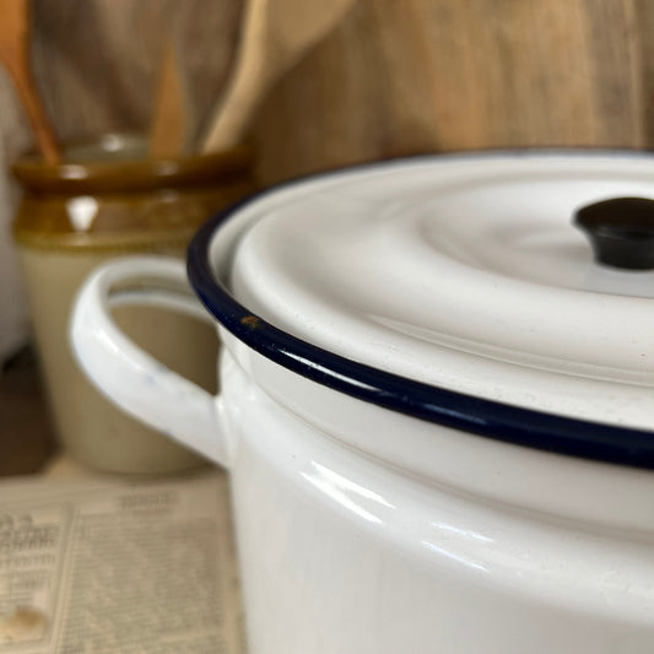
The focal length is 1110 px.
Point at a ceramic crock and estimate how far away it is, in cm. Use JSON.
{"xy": [102, 232], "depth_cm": 54.0}
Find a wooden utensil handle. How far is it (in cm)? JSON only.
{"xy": [37, 118], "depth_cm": 56.5}
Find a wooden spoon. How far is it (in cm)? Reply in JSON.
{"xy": [171, 109], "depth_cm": 57.9}
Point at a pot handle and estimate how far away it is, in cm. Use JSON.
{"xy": [136, 365], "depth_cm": 42.3}
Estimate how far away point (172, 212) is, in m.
0.541
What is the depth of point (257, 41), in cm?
56.1
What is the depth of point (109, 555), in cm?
52.1
